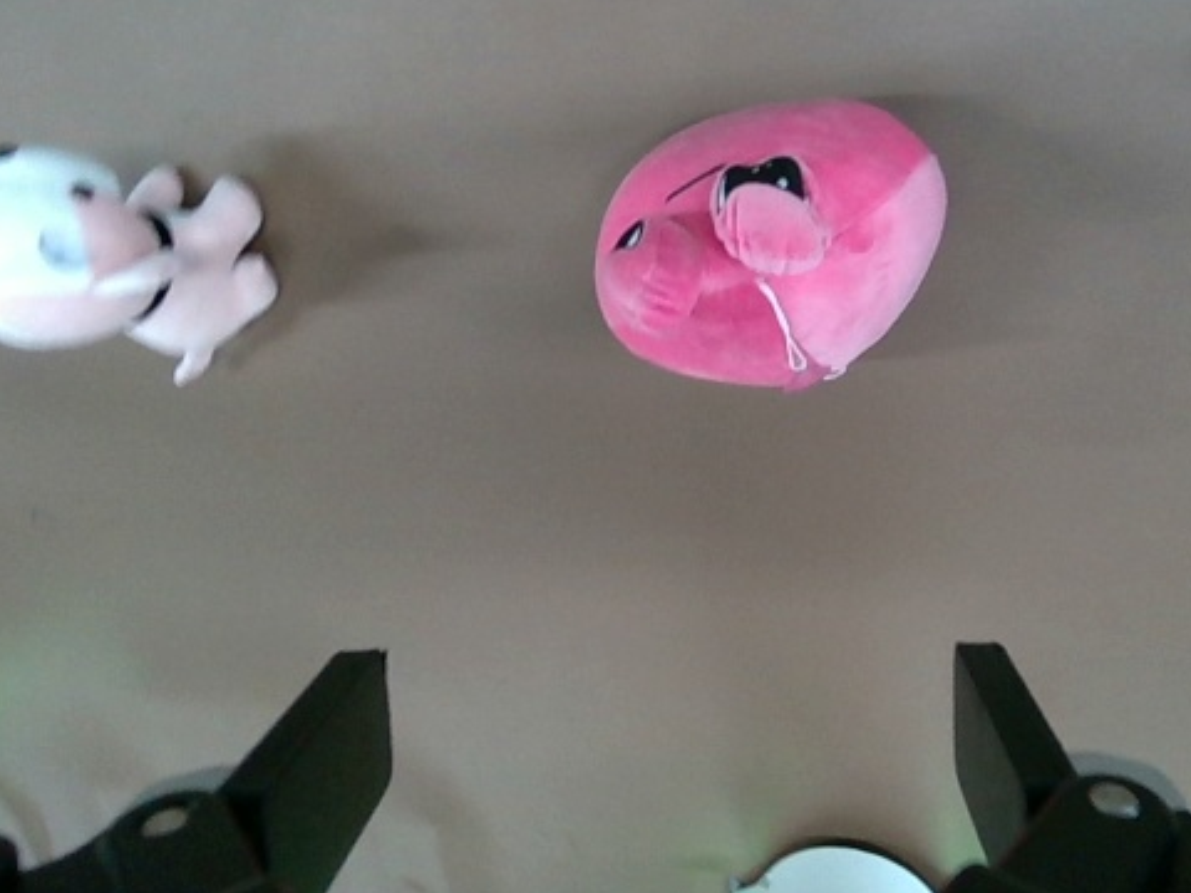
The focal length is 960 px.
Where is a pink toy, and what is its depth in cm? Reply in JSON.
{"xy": [770, 236], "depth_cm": 38.4}
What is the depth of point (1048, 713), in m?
0.649
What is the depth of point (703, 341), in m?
0.451
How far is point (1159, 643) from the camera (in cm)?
61.5
